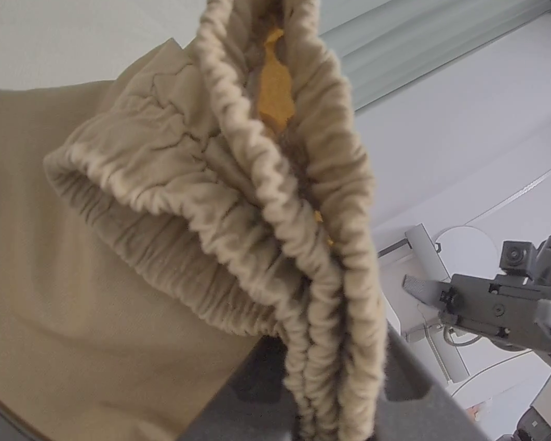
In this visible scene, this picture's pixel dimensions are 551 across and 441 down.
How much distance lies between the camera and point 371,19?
3.734 ft

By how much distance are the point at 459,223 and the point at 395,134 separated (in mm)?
1151

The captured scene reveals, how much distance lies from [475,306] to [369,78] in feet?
6.025

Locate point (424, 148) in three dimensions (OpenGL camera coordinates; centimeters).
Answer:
(111.4, 51.2, -177.5)

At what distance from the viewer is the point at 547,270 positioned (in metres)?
0.196

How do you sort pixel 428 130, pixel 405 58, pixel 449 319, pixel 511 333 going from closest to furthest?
1. pixel 511 333
2. pixel 449 319
3. pixel 405 58
4. pixel 428 130

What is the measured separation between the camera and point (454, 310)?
0.704 ft

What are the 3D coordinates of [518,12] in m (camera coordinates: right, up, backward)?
(1.897, 1.573, -1.145)

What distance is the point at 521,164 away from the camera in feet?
6.266

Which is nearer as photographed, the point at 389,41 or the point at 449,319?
the point at 449,319

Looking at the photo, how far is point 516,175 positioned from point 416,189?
1.280 m

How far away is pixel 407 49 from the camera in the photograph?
1407 millimetres

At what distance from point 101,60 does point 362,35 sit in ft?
4.961

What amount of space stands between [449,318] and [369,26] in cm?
156.1

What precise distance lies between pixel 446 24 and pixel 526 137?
54.70 inches

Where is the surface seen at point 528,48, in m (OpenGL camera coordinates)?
(2.108, 1.357, -1.314)

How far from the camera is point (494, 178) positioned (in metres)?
2.040

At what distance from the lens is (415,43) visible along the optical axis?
1.370m

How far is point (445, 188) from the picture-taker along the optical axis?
2.153 meters

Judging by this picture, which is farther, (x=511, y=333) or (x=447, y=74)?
(x=447, y=74)

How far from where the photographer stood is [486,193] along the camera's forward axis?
6.831 ft

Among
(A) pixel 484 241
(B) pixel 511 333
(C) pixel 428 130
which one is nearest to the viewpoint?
(B) pixel 511 333
